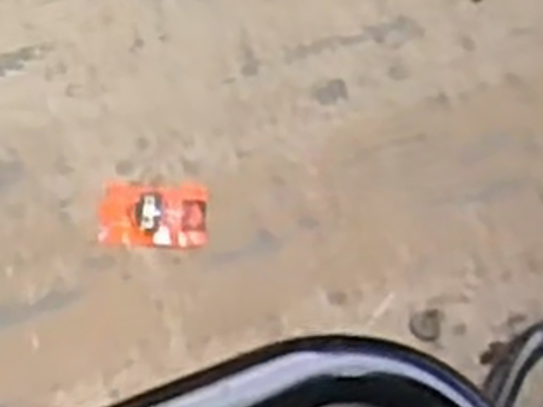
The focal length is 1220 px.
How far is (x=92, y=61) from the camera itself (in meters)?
0.947

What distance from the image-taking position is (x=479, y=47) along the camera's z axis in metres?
0.977

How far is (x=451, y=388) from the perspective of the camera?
0.302 meters

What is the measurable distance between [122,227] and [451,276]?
0.225 m

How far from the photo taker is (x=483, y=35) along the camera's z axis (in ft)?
3.234

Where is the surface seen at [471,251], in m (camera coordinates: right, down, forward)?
(0.134, 0.032, 0.870)

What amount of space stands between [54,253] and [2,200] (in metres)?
0.063

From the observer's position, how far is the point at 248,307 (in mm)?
827

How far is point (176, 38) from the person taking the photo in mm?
967

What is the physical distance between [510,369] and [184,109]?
0.337 metres

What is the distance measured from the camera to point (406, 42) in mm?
972

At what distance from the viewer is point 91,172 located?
88.7 cm

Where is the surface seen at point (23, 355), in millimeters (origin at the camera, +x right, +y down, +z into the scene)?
(-161, 100, 793)

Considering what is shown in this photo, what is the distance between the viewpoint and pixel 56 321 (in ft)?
2.656

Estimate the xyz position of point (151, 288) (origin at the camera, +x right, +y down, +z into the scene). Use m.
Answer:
(-0.081, 0.057, 0.831)
